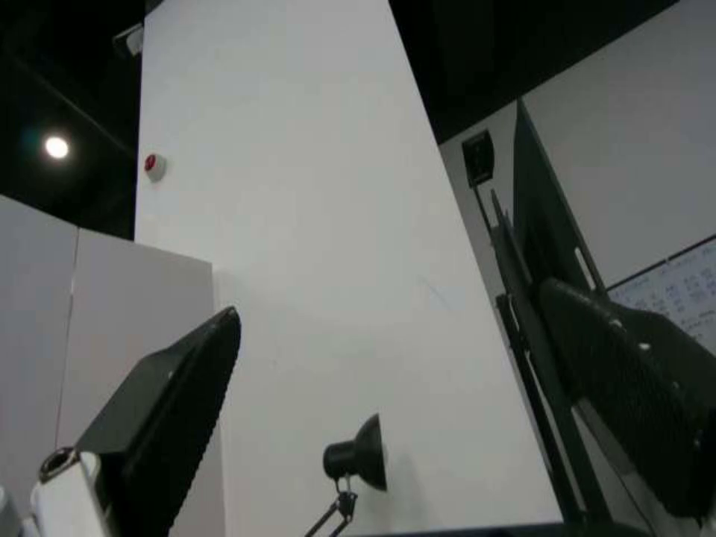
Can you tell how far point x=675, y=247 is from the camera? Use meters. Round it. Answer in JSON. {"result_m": 2.72}
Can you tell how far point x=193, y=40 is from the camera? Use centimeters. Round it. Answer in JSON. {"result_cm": 173}
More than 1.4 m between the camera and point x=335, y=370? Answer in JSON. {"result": false}
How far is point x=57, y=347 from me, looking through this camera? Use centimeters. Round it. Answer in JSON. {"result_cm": 84}
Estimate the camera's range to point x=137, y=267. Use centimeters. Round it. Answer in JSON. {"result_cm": 106}
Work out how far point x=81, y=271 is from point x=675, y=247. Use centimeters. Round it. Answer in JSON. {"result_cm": 356}
